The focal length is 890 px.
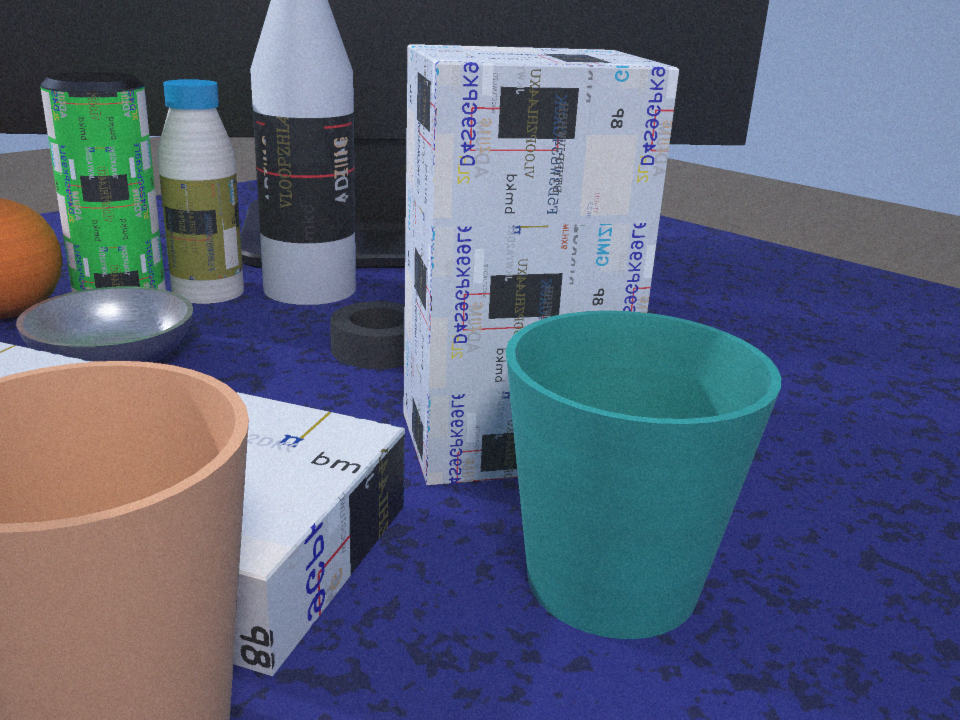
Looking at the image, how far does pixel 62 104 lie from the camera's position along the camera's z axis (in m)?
0.471

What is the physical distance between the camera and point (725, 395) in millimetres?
306

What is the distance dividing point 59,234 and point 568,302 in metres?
0.479

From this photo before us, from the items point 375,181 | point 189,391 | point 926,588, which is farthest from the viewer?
point 375,181

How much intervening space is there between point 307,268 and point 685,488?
1.138 ft

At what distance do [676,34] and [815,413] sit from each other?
35.4cm

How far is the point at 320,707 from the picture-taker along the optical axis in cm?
26.0

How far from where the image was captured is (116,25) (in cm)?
61.0

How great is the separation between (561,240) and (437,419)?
0.287 ft

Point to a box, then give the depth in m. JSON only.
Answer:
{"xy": [518, 223], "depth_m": 0.332}

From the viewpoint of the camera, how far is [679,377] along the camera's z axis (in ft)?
1.052

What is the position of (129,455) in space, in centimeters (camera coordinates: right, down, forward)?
(-9.5, 2.6, 24.0)

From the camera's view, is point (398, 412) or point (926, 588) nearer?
point (926, 588)

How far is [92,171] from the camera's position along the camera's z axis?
1.591 feet

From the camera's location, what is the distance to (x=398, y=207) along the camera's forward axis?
70.4 cm

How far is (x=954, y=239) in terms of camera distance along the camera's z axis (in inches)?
152.29

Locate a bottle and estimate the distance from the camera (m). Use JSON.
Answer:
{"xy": [199, 195], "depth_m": 0.524}

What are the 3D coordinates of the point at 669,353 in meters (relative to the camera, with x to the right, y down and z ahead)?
(0.069, -0.002, 0.321)

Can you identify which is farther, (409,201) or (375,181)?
(375,181)
